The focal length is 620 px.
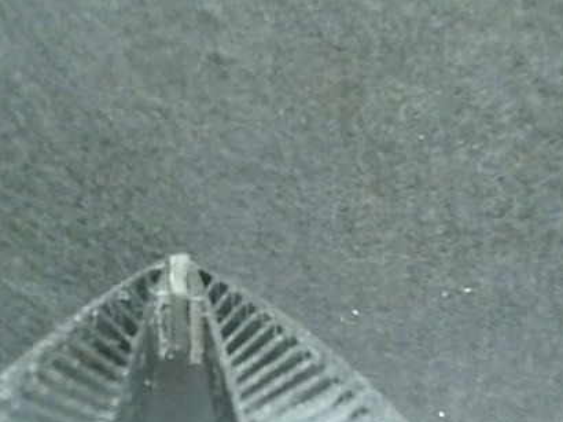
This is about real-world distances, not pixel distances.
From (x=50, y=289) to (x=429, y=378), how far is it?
84 mm

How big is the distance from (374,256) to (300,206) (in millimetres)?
19

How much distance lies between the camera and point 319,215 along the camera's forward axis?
5.33 inches

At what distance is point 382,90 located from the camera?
135mm

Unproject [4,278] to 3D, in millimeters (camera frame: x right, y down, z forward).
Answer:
(-60, 15, 132)

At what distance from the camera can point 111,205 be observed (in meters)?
0.132

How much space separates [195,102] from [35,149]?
0.036 m

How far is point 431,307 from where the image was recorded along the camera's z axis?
0.139 meters

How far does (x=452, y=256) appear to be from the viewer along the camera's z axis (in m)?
0.138

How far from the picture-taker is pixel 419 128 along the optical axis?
0.136 metres

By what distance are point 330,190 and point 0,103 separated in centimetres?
7.3

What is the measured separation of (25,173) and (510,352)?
111mm

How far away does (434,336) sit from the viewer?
5.48 inches

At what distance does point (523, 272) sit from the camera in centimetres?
13.9

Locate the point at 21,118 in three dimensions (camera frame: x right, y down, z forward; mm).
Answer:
(-55, -20, 129)

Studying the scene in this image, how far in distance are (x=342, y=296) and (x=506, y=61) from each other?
0.061 metres

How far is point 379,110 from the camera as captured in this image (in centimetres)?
13.5

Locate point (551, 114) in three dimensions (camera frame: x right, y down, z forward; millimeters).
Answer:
(58, -21, 138)
